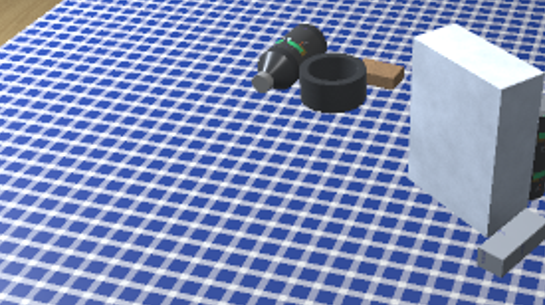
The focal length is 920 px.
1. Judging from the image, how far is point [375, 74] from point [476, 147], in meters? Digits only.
0.38
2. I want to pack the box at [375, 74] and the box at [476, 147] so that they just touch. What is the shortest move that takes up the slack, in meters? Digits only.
0.21
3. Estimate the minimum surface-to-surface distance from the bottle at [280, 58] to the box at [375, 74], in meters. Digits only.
0.06
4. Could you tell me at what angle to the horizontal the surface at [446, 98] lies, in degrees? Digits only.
90
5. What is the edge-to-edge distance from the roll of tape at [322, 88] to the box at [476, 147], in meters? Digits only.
0.19
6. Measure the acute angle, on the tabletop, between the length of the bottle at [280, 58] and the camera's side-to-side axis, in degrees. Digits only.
60
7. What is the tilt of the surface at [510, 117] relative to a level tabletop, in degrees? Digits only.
90
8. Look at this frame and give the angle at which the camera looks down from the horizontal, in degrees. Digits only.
33
